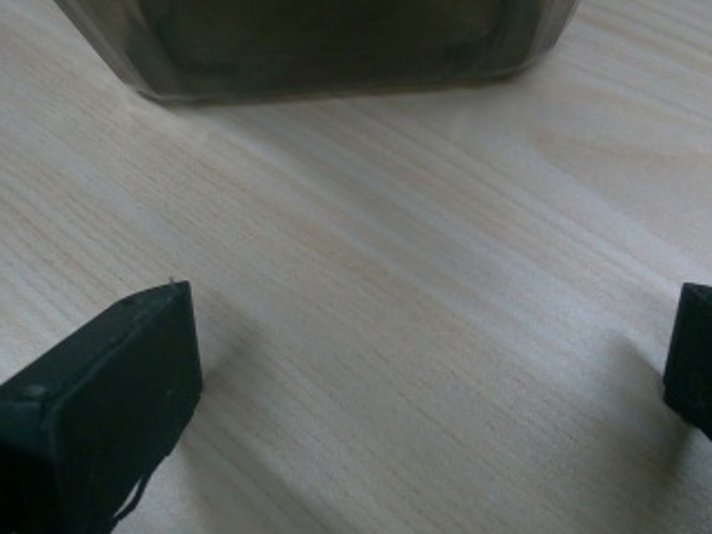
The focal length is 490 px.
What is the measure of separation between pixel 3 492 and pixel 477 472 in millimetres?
71

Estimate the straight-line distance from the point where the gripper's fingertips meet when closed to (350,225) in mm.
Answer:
24

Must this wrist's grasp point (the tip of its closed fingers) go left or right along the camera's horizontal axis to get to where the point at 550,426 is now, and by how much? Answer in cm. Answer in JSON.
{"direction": "right", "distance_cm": 2.1}

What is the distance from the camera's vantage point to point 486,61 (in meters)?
0.121

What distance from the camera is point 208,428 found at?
96 mm

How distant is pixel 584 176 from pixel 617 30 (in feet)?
0.188

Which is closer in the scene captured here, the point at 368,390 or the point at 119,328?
the point at 119,328

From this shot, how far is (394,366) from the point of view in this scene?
9.9 centimetres

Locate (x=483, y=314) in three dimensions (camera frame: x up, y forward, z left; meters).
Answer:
(-0.010, 0.102, -0.028)

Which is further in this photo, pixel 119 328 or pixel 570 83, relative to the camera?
pixel 570 83

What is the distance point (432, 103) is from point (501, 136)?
21mm

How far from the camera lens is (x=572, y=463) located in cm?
8.8

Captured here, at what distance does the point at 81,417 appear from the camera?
58mm

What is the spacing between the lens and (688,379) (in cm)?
7.5

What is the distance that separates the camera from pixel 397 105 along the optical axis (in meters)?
0.130

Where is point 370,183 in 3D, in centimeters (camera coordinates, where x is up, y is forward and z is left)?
(2.1, 11.9, -0.4)

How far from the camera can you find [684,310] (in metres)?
0.076

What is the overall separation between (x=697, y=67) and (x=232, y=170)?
13.2 centimetres

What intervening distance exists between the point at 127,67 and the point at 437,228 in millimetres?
83

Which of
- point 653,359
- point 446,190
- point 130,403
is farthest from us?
point 446,190

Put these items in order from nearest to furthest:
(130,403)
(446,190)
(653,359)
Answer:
(130,403) → (653,359) → (446,190)

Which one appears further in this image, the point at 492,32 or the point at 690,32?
the point at 690,32

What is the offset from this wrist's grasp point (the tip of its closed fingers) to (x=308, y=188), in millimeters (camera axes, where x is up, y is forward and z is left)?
(26, 8, 28)

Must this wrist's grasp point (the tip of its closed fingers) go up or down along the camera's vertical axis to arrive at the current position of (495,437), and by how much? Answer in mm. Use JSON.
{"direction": "down", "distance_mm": 26}

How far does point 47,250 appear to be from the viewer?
0.384 feet

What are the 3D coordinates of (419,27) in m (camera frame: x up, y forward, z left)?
(0.055, 0.110, -0.015)
